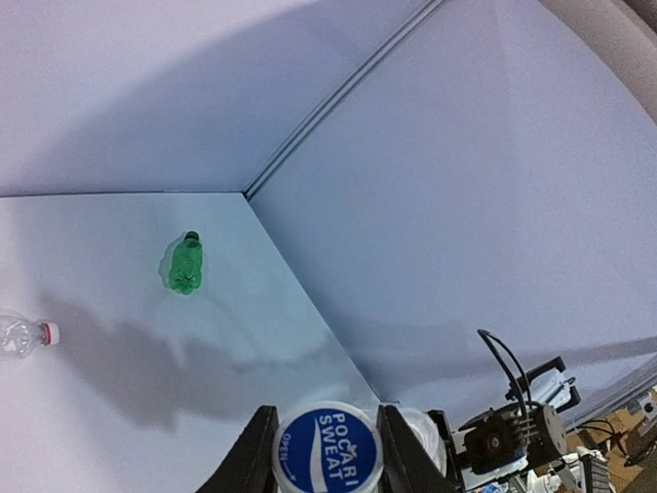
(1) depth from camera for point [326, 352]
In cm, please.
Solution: It's 81.2cm away.
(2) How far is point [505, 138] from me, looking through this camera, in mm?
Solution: Its depth is about 689mm.
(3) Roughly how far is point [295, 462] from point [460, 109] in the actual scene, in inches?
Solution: roughly 32.0in
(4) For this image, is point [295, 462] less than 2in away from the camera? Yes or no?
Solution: No
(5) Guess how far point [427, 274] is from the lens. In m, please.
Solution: Looks like 0.808m.
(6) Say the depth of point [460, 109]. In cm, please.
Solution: I'd estimate 73.1cm.
